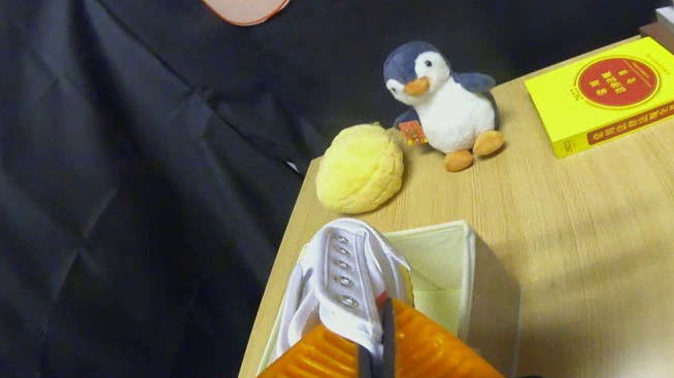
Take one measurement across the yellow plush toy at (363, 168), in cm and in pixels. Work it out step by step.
True span ≈ 13.7 cm
Opposite edges: (318, 168), (403, 168)
Span in pixels = 403 − 318 = 85 px
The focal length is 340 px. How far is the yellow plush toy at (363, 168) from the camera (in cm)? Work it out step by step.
Depth = focal length × true span ÷ span in pixels = 340 × 13.7 ÷ 85 = 54.8 cm
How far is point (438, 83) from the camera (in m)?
0.466
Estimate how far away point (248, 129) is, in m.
0.972
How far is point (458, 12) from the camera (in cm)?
59.8
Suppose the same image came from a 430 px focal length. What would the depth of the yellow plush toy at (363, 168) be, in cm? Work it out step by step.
Depth = focal length × true span ÷ span in pixels = 430 × 13.7 ÷ 85 = 69.3 cm
